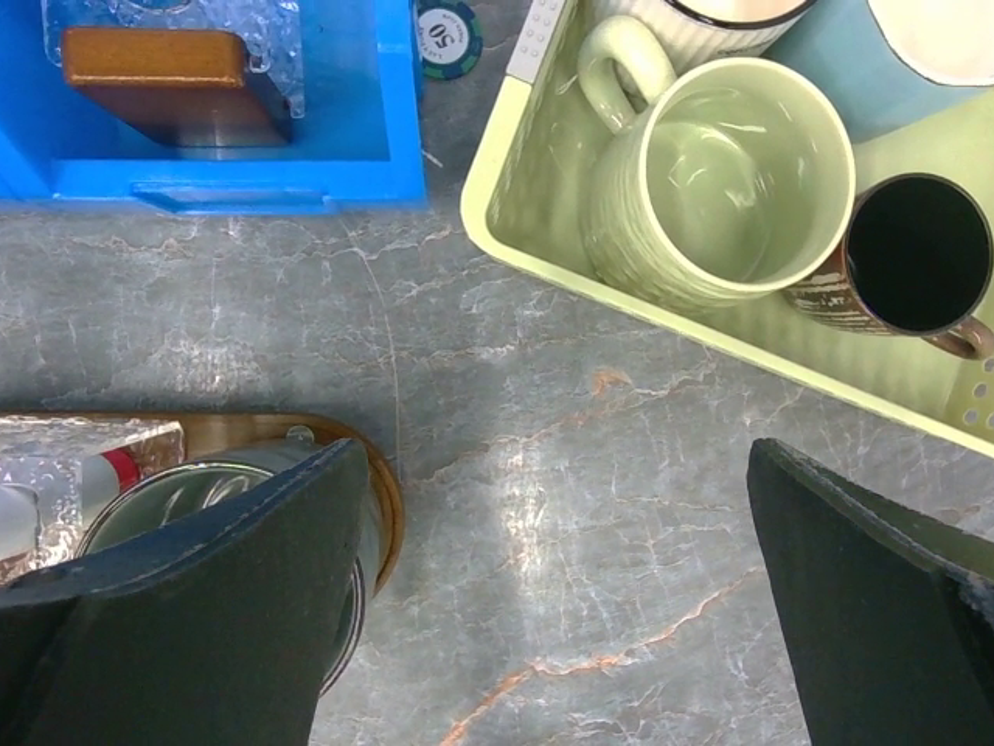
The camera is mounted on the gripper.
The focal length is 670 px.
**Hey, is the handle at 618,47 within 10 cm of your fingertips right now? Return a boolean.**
false

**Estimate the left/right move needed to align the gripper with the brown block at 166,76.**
For the brown block at 166,76: 13.7 cm to the left.

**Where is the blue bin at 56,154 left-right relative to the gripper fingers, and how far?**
19.0 cm to the left, roughly.

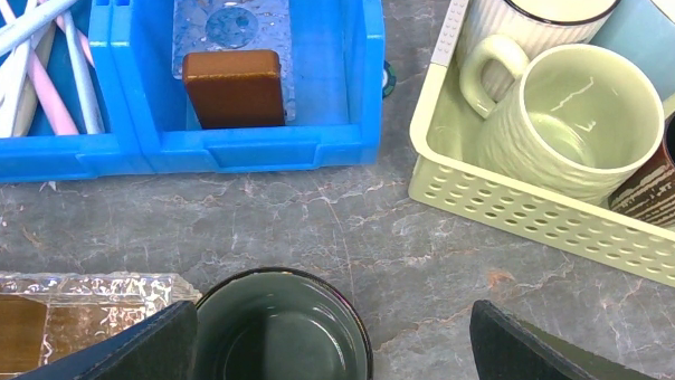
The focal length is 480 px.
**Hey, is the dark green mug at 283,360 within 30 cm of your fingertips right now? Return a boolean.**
true

